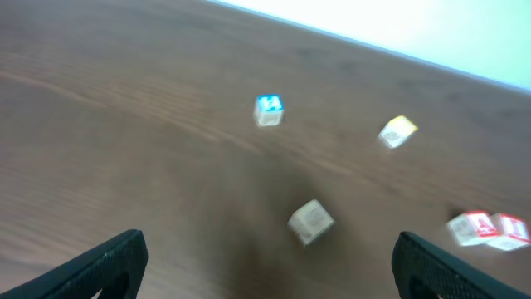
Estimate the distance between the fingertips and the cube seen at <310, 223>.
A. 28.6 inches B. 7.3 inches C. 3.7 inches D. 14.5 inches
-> B.
